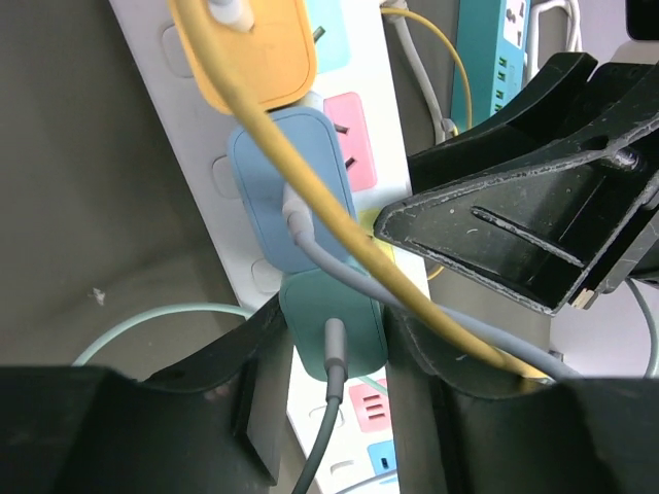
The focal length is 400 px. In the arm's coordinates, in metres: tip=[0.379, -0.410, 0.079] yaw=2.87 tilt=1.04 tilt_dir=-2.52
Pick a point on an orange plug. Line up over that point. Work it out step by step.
Orange plug: at (263, 53)
Going straight down, the gripper lands at: (248, 277)
Error right in the picture ≈ -0.047 m, after correcting for the viewing angle (in raw pixels, the point is right of the landing spot)
Error up in the picture ≈ 0.071 m
Picture right, in the arm's axes = (cos(yaw), sin(yaw)) = (cos(2.87), sin(2.87)) = (-0.963, 0.268)
Picture up, in the arm's axes = (-sin(yaw), cos(yaw)) = (-0.268, -0.963)
Move = error right × picture right + error up × picture up = -0.047 × (-0.963, 0.268) + 0.071 × (-0.268, -0.963) = (0.026, -0.081) m
Goal = tip + move = (0.379, -0.410) + (0.026, -0.081) = (0.405, -0.491) m
Distance to move = √(0.026² + (-0.081)²) = 0.085 m
Lined up to begin with (within 0.02 m)? 0.085 ≥ 0.02, so no
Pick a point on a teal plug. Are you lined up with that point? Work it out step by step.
Teal plug: at (320, 310)
Going straight down, the gripper lands at: (248, 277)
Error right in the picture ≈ -0.025 m, after correcting for the viewing angle (in raw pixels, the point is right of the landing spot)
Error up in the picture ≈ 0.004 m
Picture right, in the arm's axes = (cos(yaw), sin(yaw)) = (cos(2.87), sin(2.87)) = (-0.963, 0.268)
Picture up, in the arm's axes = (-sin(yaw), cos(yaw)) = (-0.268, -0.963)
Move = error right × picture right + error up × picture up = -0.025 × (-0.963, 0.268) + 0.004 × (-0.268, -0.963) = (0.023, -0.011) m
Goal = tip + move = (0.379, -0.410) + (0.023, -0.011) = (0.402, -0.421) m
Distance to move = √(0.023² + (-0.011)²) = 0.025 m
Lined up (within 0.02 m)? 0.025 ≥ 0.02, so no
